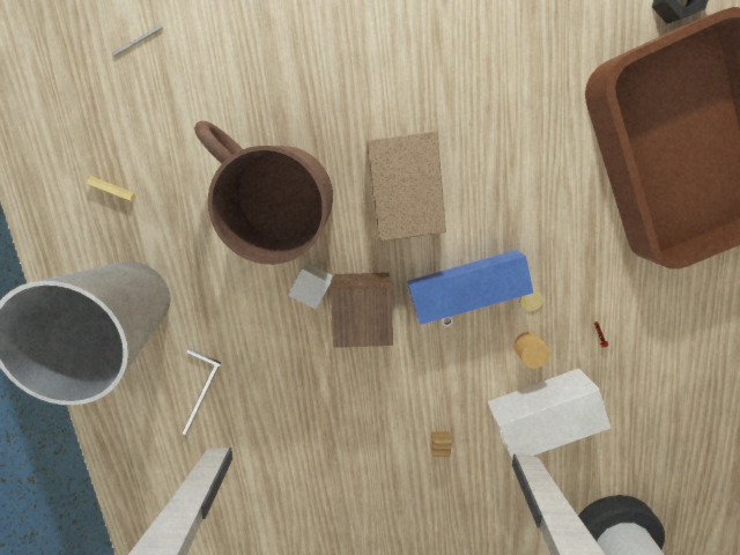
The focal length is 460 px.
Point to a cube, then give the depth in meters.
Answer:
[362,310], 0.368 meters

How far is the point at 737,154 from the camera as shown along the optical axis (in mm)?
385

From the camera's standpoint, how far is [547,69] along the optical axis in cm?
36.7

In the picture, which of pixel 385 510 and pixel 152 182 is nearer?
pixel 152 182

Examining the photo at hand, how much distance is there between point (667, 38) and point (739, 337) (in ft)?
0.933

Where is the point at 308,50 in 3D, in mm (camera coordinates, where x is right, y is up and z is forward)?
(-48, 178, 360)

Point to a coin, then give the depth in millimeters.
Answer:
(532, 301), 418 millimeters

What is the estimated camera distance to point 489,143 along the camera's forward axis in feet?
1.253

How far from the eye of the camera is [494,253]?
1.338 feet

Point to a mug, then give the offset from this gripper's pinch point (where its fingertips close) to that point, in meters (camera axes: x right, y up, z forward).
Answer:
(265, 198), offset (-0.089, 0.119, 0.253)

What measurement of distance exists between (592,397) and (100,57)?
494 mm

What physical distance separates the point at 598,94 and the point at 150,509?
56.7cm

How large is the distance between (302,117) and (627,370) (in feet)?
1.246

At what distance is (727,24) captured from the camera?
1.125ft

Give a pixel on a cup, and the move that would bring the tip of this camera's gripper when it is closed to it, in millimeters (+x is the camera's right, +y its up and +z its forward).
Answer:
[78, 332], offset (-240, 7, 243)

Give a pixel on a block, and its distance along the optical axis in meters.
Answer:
(310, 285), 0.385 meters

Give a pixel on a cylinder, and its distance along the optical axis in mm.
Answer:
(532, 349), 409 mm

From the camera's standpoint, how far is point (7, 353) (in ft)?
1.040

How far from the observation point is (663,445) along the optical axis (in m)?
0.466

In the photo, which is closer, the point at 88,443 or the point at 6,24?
the point at 6,24

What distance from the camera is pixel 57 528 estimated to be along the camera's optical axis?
2.096ft

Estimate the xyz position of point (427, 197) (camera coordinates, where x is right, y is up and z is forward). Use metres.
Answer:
(0.045, 0.063, 0.362)
